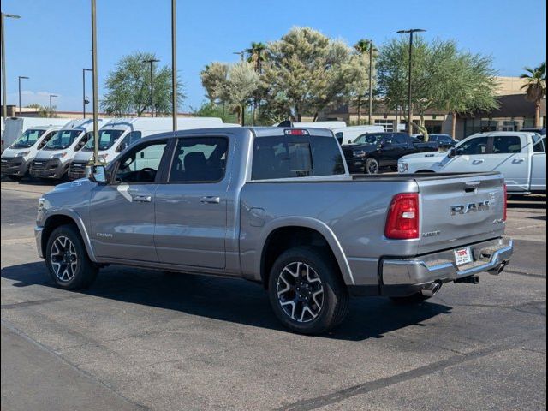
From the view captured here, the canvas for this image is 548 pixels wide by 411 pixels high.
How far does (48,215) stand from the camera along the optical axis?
8156mm

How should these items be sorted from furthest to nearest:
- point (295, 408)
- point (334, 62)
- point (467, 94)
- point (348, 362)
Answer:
1. point (334, 62)
2. point (467, 94)
3. point (348, 362)
4. point (295, 408)

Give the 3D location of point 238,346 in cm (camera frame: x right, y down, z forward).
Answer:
(-31, 121, 576)

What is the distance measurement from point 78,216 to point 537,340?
16.7 ft

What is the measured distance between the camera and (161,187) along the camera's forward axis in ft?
23.1

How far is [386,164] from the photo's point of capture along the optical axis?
1153 inches

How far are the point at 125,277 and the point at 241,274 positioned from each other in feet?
9.71

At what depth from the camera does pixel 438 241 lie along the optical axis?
5.62 meters

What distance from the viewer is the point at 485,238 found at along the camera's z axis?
6184 mm

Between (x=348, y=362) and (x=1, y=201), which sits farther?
(x=348, y=362)

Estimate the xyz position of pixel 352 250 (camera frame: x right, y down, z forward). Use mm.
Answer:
(662, 380, 5668)

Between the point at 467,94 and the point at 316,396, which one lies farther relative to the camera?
the point at 467,94

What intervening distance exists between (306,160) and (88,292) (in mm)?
3073

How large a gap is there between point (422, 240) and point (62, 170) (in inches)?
914

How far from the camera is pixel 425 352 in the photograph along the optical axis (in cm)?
553

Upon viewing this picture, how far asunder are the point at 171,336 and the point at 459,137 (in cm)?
6309

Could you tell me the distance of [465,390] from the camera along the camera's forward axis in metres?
4.66

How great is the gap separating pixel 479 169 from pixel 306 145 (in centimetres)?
1088

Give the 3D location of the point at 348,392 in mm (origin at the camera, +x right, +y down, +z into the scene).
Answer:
(515, 1300, 4660)

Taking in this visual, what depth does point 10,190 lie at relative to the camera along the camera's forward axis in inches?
958

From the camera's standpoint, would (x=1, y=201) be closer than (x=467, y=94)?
Yes

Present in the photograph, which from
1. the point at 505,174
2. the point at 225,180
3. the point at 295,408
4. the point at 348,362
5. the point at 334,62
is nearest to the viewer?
the point at 295,408

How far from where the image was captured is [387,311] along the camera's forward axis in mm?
6953
